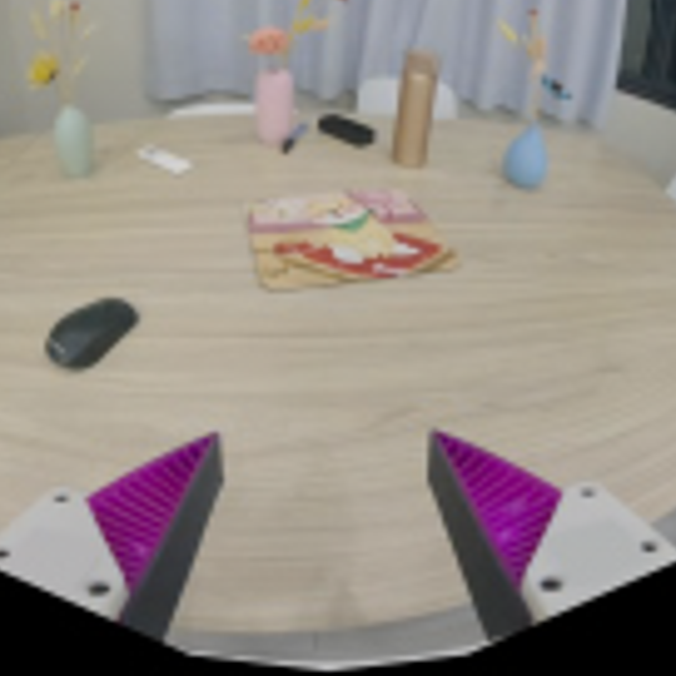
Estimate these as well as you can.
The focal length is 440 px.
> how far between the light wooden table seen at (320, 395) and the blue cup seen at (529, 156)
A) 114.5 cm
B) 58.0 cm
B) 58.0 cm
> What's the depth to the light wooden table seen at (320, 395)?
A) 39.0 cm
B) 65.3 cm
A) 39.0 cm
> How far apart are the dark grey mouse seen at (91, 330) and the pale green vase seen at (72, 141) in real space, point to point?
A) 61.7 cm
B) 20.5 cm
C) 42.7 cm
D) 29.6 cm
C) 42.7 cm
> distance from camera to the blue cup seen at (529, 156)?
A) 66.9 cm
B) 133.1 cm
A) 66.9 cm
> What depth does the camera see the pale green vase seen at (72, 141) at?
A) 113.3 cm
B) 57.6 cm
B) 57.6 cm
